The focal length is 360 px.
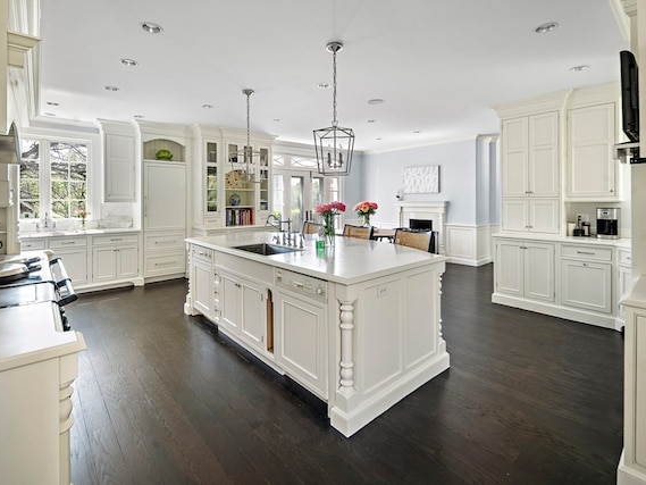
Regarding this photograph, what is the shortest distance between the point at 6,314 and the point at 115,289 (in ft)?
14.8

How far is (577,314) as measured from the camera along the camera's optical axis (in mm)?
4055

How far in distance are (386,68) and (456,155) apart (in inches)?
180

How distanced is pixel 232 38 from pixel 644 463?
3.61 m

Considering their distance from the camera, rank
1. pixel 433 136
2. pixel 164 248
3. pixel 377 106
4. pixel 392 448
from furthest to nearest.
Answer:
pixel 433 136
pixel 164 248
pixel 377 106
pixel 392 448

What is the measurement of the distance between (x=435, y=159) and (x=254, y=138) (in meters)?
3.94

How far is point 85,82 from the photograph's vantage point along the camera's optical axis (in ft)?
12.8

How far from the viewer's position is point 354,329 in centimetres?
213

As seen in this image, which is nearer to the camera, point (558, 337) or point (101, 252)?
point (558, 337)

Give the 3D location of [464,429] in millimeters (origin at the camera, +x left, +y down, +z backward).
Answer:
(-825, 1090, -2119)

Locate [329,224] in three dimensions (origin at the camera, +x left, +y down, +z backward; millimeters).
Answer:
(-59, -158, -3157)

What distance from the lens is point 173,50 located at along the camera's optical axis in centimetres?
314

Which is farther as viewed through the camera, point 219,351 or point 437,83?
point 437,83

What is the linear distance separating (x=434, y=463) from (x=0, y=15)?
101 inches

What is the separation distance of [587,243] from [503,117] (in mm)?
1948

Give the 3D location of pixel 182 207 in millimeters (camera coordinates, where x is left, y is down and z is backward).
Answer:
(2460, -615, -6309)

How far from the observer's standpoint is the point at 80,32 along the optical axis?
2809mm

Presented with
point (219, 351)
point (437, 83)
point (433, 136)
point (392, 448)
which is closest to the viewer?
point (392, 448)

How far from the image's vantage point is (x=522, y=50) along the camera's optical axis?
322 cm

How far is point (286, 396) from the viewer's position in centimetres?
249

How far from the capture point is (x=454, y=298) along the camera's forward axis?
5.00 m

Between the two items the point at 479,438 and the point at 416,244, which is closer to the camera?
the point at 479,438

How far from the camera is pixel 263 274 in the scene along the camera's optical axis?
276cm
